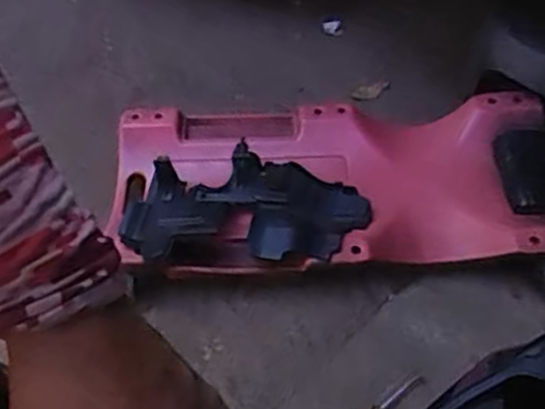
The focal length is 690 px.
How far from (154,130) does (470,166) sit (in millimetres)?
690

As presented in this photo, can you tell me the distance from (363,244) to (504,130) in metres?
0.41

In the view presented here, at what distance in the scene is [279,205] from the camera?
54.27 inches

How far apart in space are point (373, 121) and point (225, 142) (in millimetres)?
329

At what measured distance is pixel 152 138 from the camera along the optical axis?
1567mm

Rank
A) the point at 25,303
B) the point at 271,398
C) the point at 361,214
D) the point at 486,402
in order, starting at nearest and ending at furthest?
the point at 25,303, the point at 486,402, the point at 271,398, the point at 361,214

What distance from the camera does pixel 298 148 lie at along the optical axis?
153.0 centimetres

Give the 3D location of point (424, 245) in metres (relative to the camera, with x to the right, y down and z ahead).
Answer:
(0.295, 0.080, 1.363)

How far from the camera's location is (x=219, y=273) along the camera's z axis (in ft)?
4.33

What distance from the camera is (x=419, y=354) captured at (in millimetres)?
1256

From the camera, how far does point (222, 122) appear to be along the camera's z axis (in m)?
1.57

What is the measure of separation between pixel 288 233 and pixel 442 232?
0.30 m

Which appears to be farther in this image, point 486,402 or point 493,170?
point 493,170

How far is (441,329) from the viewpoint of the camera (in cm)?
128.4

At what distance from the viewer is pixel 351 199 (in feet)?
4.60

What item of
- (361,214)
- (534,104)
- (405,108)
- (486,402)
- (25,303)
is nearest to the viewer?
(25,303)

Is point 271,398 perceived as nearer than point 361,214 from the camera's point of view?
Yes

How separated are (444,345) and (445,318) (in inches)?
2.32

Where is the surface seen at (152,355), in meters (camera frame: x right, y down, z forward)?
(-0.056, 0.070, 0.319)

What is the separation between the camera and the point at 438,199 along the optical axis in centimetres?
140.0

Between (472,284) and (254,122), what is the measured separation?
1.900ft

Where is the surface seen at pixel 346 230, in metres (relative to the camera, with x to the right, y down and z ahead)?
(0.143, 0.051, 1.356)

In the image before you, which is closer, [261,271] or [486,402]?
[486,402]
